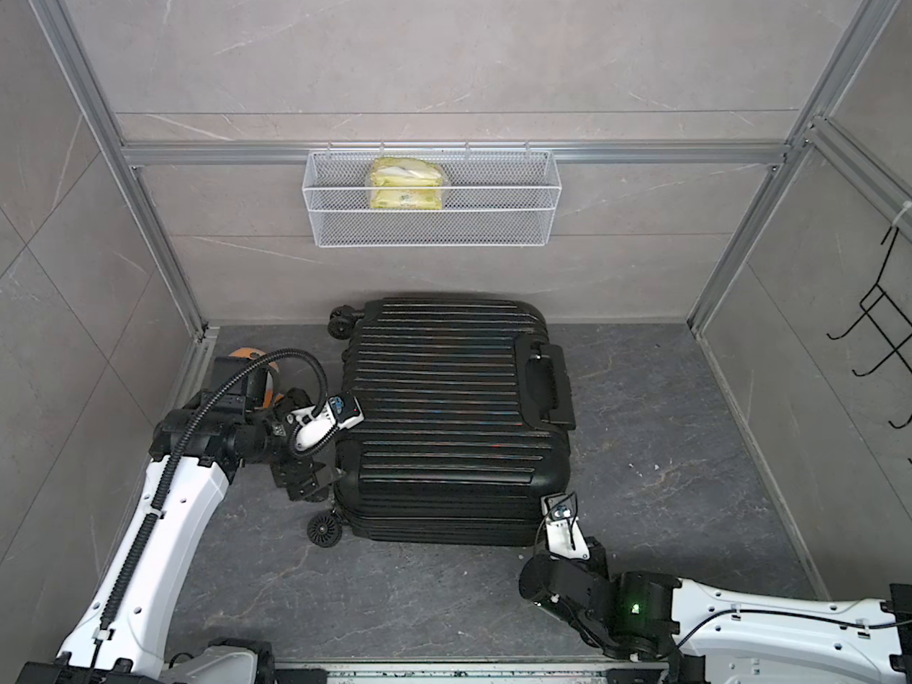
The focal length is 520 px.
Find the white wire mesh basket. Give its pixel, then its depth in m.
(381, 199), 0.881 m
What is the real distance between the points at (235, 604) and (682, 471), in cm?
82.6
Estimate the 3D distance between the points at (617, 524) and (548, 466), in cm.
28.0
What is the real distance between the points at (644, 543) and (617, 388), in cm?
33.7
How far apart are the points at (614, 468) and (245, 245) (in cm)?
87.2
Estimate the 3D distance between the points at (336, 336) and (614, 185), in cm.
59.6
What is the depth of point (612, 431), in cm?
104.9
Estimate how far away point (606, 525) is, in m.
0.92
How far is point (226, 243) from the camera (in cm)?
111.8
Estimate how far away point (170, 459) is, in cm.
49.5
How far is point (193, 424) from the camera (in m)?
0.49
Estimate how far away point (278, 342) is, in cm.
120.8
